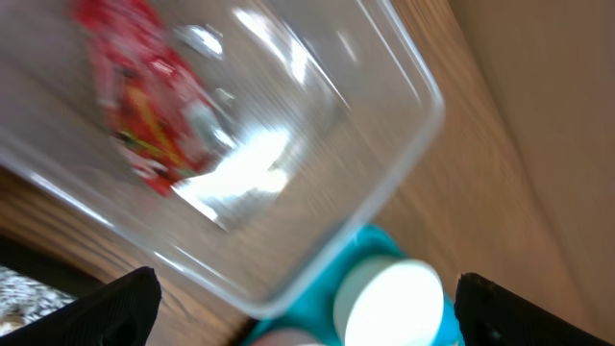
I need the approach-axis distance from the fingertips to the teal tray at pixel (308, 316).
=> 5.8 inches
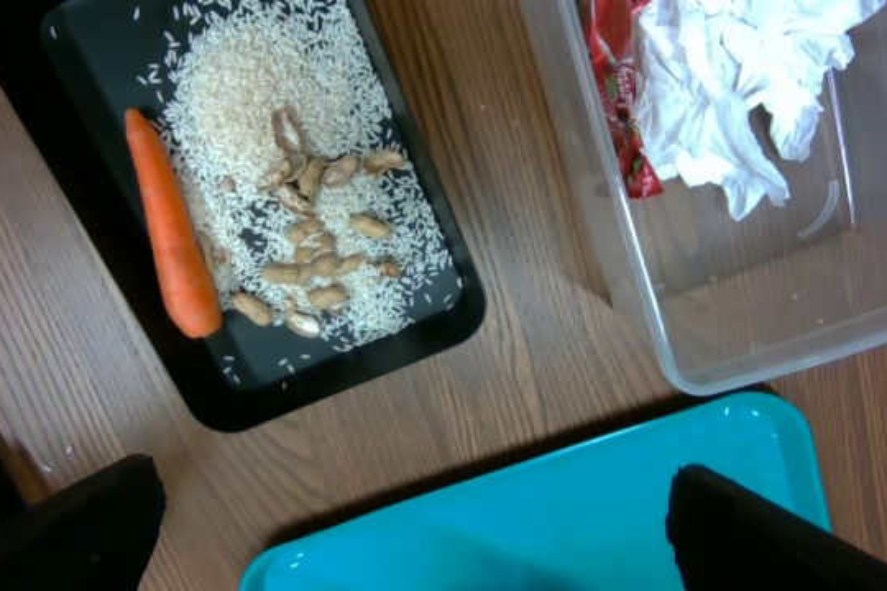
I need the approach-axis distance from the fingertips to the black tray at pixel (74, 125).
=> 9.5 inches
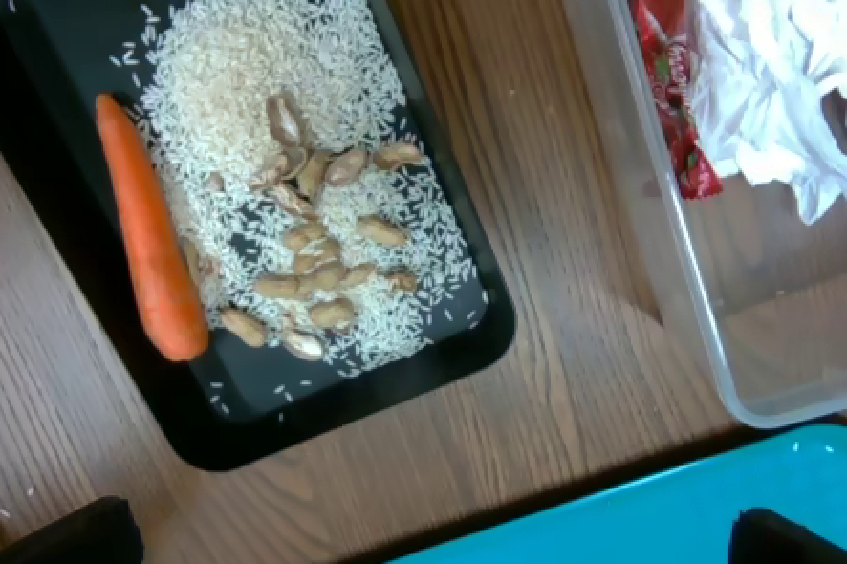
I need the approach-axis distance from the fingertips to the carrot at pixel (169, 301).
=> 8.2 inches
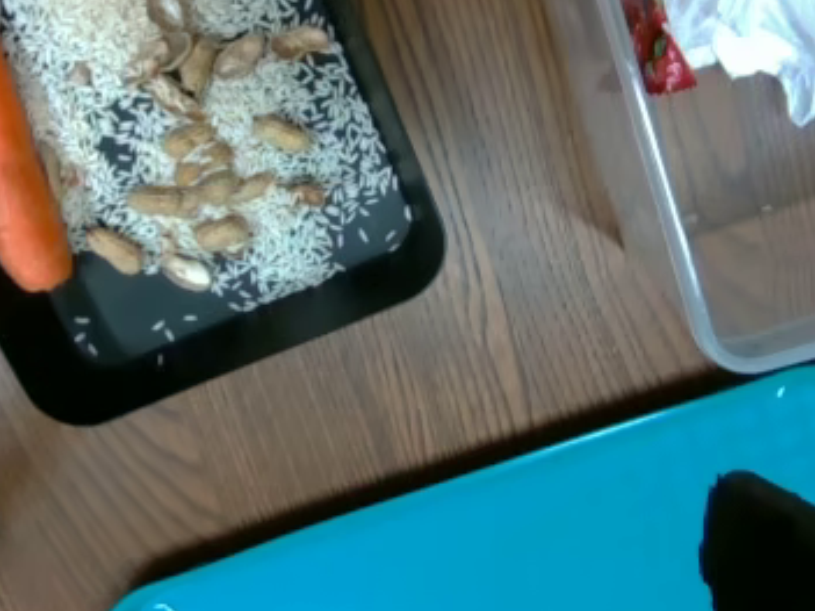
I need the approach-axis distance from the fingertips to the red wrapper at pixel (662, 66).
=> 8.2 inches
